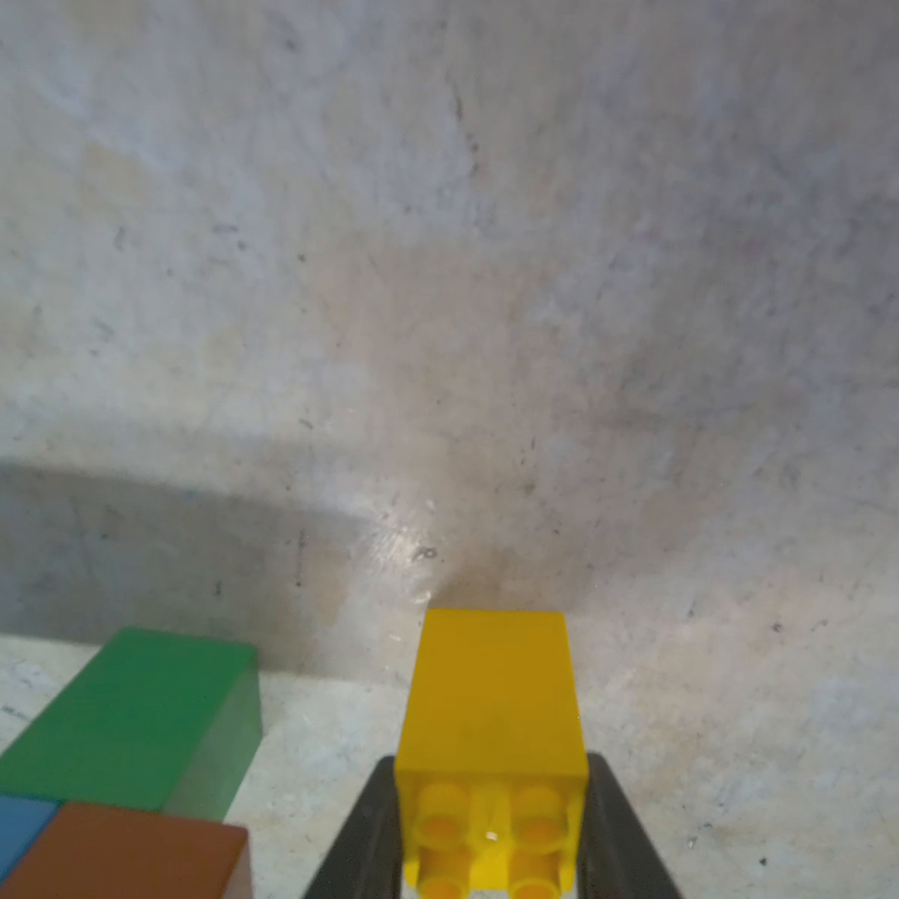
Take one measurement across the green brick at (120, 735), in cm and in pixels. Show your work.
Actual span: about 3.8 cm
Endpoints: (112, 804), (134, 629)
Apparent span = sqrt((134 - 112)^2 + (804 - 629)^2) = 176 px
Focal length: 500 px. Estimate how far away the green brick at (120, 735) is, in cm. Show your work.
Distance = focal length * actual span / apparent span = 500 * 3.8 / 176 = 10.8 cm
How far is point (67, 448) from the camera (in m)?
0.10
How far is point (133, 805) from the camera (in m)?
0.09
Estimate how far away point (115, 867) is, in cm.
8.1
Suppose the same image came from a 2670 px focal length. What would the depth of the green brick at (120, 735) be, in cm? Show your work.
Distance = focal length * actual span / apparent span = 2670 * 3.8 / 176 = 57.6 cm
